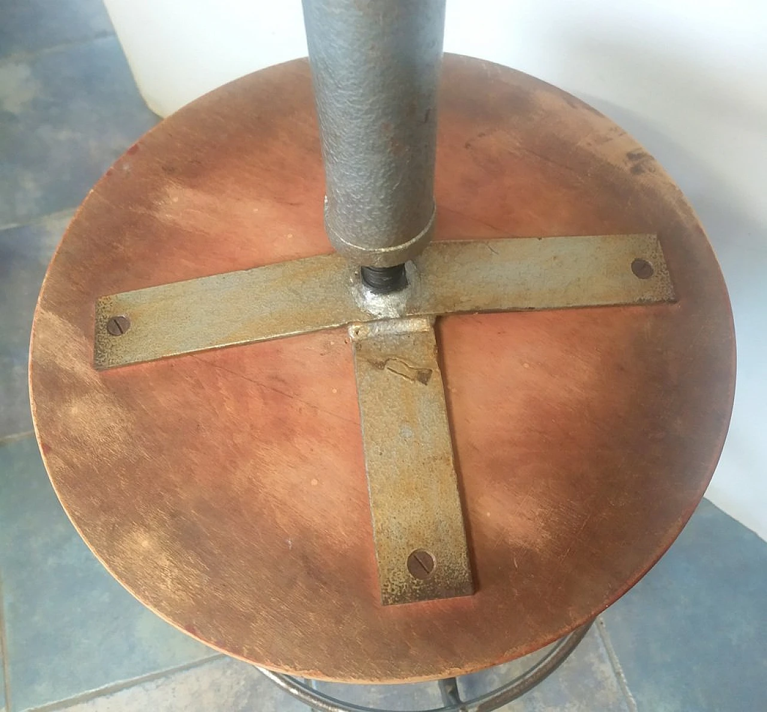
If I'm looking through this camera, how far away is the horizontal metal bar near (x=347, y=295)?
51.0 cm
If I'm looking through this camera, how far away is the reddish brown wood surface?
49.9 cm
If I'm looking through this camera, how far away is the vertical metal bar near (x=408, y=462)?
48.1 cm
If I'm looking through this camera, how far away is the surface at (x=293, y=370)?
50.7 cm
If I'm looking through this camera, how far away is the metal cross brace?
49.9 cm
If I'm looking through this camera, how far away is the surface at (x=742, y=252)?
64.9 cm
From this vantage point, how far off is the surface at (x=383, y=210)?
42.9 cm
